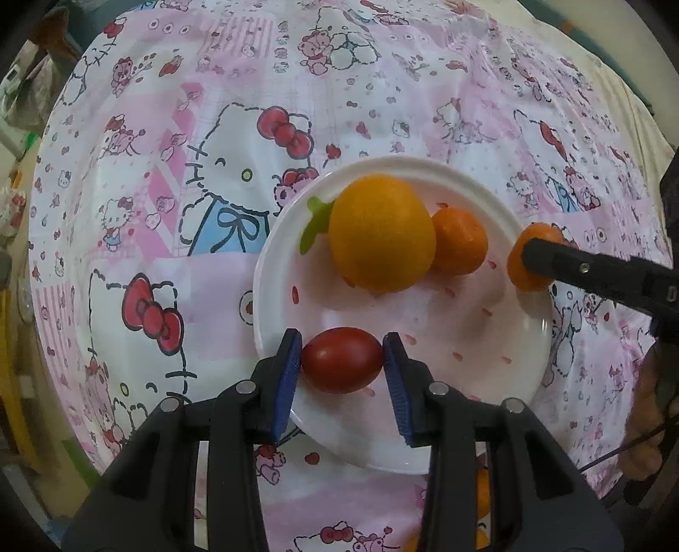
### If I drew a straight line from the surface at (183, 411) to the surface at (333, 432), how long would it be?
76 mm.

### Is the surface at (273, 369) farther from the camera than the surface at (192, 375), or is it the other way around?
The surface at (192, 375).

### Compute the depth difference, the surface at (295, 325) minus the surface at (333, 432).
24 mm.

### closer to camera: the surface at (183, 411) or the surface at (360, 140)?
The surface at (183, 411).

